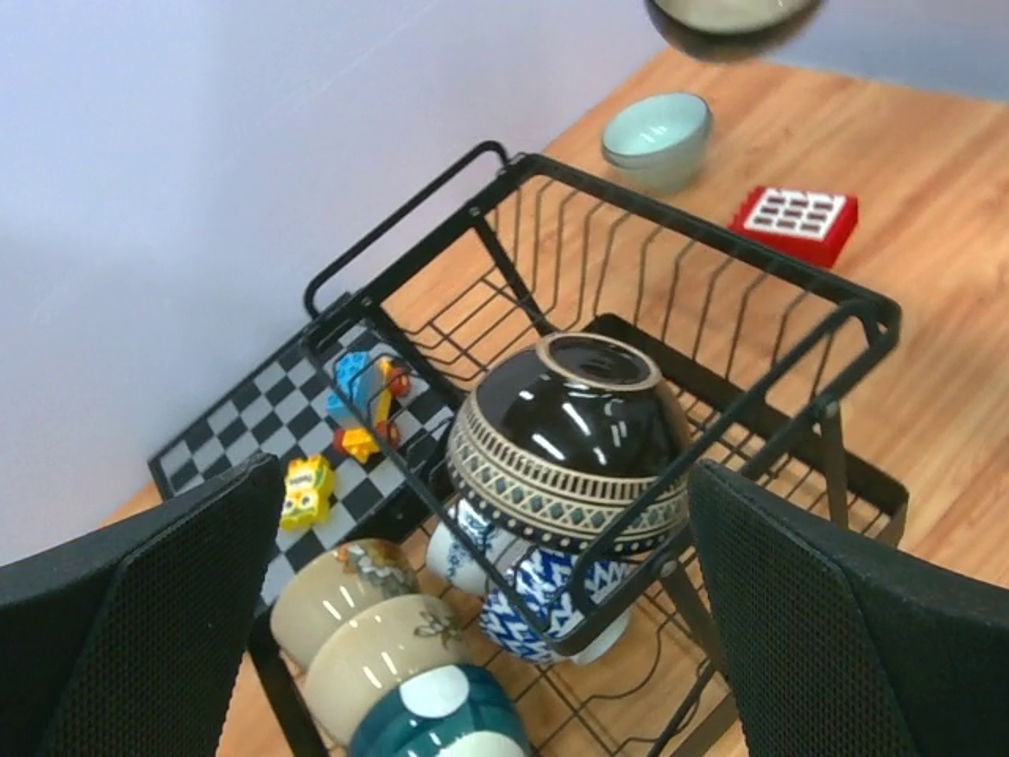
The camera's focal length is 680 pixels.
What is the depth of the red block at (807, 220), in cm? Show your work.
Physical size: about 10.2 cm
Opposite edges: (745, 197), (849, 236)
Size in pixels = sqrt((849 - 745)^2 + (236 - 197)^2) = 111 px
Depth = focal length * physical size / size in pixels = 680 * 10.2 / 111 = 62.5 cm
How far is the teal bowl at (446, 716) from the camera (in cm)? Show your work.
Physical size: about 8.6 cm
Opposite edges: (371, 710), (514, 710)
Size in pixels = 514 - 371 = 143 px
Depth = focal length * physical size / size in pixels = 680 * 8.6 / 143 = 40.9 cm
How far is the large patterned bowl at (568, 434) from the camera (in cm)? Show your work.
Physical size: about 9.6 cm
Opposite edges: (484, 515), (643, 355)
Size in pixels = sqrt((643 - 484)^2 + (515 - 355)^2) = 226 px
Depth = focal length * physical size / size in pixels = 680 * 9.6 / 226 = 28.9 cm
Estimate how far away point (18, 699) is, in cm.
6.6
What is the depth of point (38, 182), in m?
0.623
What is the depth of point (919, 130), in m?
0.671
